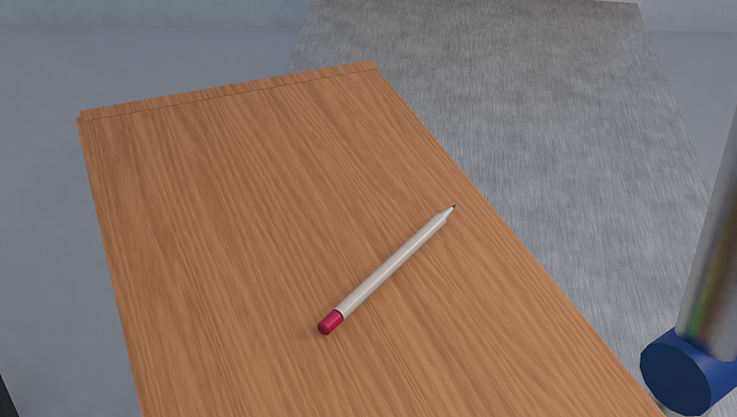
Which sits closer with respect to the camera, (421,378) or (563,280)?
(421,378)

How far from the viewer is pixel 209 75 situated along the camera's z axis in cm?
324.4

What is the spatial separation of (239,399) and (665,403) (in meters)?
0.668

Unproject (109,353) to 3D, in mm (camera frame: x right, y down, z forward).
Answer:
(-712, 399, 2089)

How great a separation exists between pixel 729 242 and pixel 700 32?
337.7 centimetres

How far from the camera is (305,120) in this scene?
0.488 meters

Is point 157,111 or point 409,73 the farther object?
point 409,73

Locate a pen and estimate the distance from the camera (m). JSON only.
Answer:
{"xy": [382, 273], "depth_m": 0.374}

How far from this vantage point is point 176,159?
45.1 centimetres

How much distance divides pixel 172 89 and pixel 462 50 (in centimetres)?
174.0

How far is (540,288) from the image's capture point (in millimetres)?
379

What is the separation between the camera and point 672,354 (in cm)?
81.3

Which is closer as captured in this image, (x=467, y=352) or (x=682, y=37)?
(x=467, y=352)

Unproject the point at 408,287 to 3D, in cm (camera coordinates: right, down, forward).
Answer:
(2.0, 3.9, 37.7)

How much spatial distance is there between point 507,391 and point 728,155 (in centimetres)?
46.9

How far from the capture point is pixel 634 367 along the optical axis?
106.3 cm

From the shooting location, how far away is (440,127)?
1.507 meters

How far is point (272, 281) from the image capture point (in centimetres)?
37.6
